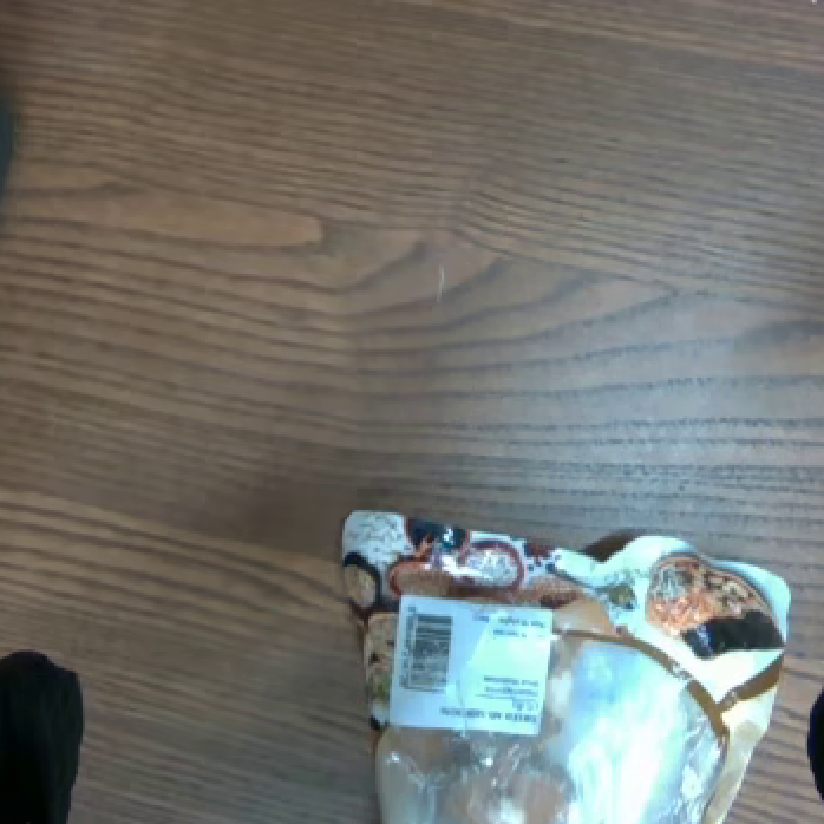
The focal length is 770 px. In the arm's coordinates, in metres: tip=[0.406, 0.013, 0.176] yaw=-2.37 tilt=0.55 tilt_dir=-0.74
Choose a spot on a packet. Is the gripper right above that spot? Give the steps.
Packet: pixel (570, 671)
Spot straight below the gripper: (453, 576)
Error right in the image ≈ 0.037 m
Error up in the image ≈ -0.029 m
Image right, in the arm's axes = (cos(yaw), sin(yaw)) = (cos(-2.37), sin(-2.37)) = (-0.717, -0.697)
Image up, in the arm's axes = (-sin(yaw), cos(yaw)) = (0.697, -0.717)
Move = error right · image right + error up · image up = 0.037 · (-0.717, -0.697) + (-0.029) · (0.697, -0.717) = (-0.047, -0.005) m
Goal = tip + move = (0.406, 0.013) + (-0.047, -0.005) = (0.359, 0.008) m
Distance to move = √((-0.047)² + (-0.005)²) = 0.047 m
Lined up (within 0.02 m)? 0.047 ≥ 0.02, so no
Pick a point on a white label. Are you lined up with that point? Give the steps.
White label: pixel (471, 648)
Spot straight below the gripper: (453, 576)
Error right in the image ≈ 0.005 m
Error up in the image ≈ -0.022 m
Image right, in the arm's axes = (cos(yaw), sin(yaw)) = (cos(-2.37), sin(-2.37)) = (-0.717, -0.697)
Image up, in the arm's axes = (-sin(yaw), cos(yaw)) = (0.697, -0.717)
Move = error right · image right + error up · image up = 0.005 · (-0.717, -0.697) + (-0.022) · (0.697, -0.717) = (-0.019, 0.012) m
Goal = tip + move = (0.406, 0.013) + (-0.019, 0.012) = (0.387, 0.025) m
Distance to move = √((-0.019)² + 0.012²) = 0.022 m
Lined up (within 0.02 m)? 0.022 ≥ 0.02, so no
